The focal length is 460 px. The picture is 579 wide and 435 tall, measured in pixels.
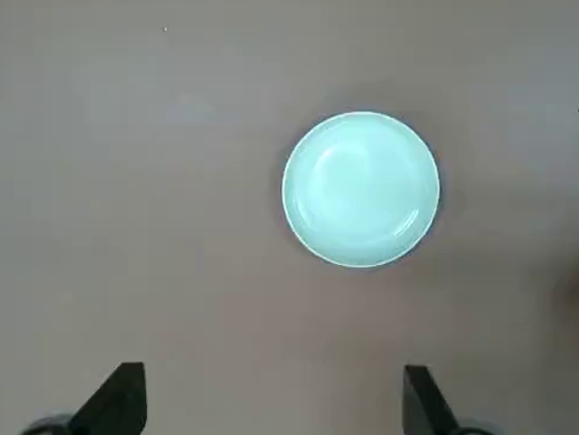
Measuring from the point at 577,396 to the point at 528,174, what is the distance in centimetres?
32.3

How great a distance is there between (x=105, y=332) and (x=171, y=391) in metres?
0.13

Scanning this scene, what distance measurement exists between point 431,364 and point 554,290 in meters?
0.19

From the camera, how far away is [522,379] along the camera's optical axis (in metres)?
0.63

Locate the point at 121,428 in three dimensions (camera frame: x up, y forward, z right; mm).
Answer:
(-57, 124, -46)

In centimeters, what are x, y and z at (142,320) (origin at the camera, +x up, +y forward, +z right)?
(-15.0, 67.4, -21.4)

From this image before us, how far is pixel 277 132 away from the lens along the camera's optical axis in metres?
0.61

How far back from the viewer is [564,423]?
24.94 inches

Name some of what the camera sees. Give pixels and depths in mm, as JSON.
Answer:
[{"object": "green plate", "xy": [361, 188], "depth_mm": 606}]

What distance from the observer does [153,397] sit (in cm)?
69.1

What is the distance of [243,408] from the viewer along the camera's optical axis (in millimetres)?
679

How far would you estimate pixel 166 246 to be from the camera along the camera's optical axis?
25.71 inches

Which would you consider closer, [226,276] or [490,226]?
[490,226]

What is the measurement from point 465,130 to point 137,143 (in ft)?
1.44

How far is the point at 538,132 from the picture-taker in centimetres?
58.1

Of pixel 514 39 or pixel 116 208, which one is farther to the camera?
pixel 116 208

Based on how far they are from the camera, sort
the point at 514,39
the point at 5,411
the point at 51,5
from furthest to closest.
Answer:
1. the point at 5,411
2. the point at 51,5
3. the point at 514,39

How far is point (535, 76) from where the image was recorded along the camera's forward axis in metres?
0.57
